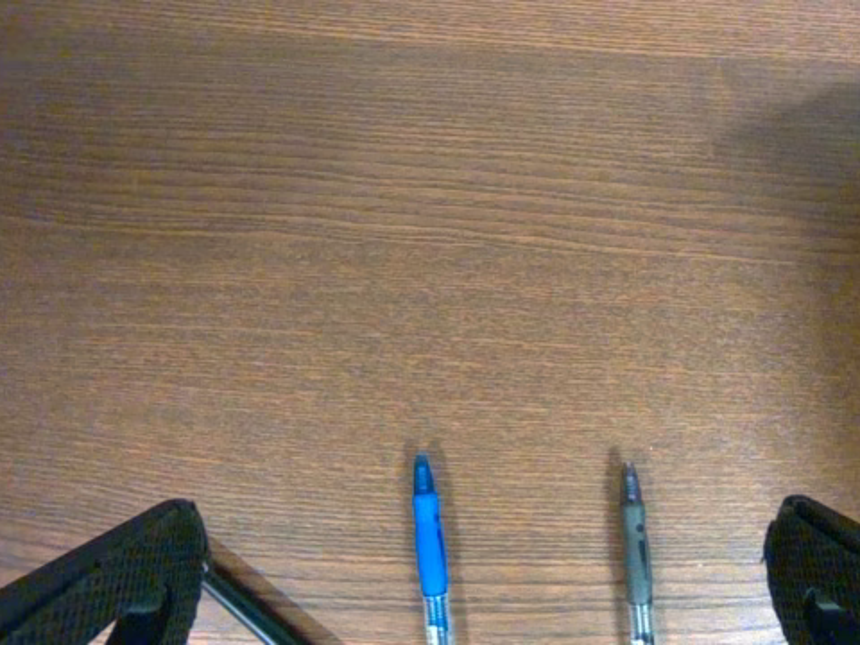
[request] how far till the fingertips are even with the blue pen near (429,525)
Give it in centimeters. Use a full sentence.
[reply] The approach depth from the fingertips to the blue pen near (429,525) is about 11.1 centimeters.
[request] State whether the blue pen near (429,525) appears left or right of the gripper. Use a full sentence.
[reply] The lateral correction needed for the blue pen near (429,525) is to the left.
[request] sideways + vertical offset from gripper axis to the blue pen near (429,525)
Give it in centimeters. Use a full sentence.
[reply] To line the gripper up with the blue pen near (429,525) in its own frame, it should move 2.8 centimeters to the left and 11.2 centimeters down.
